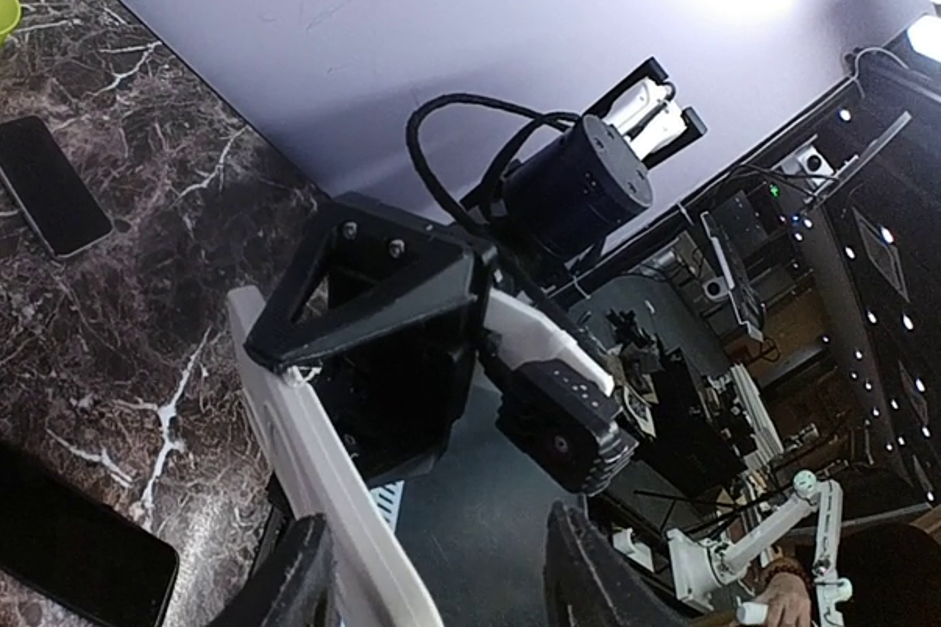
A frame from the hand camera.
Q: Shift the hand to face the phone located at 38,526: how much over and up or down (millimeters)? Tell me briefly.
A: Move the gripper 239 mm to the left and 158 mm down.
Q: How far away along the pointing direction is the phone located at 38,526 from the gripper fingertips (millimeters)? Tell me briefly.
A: 84 mm along the approach axis.
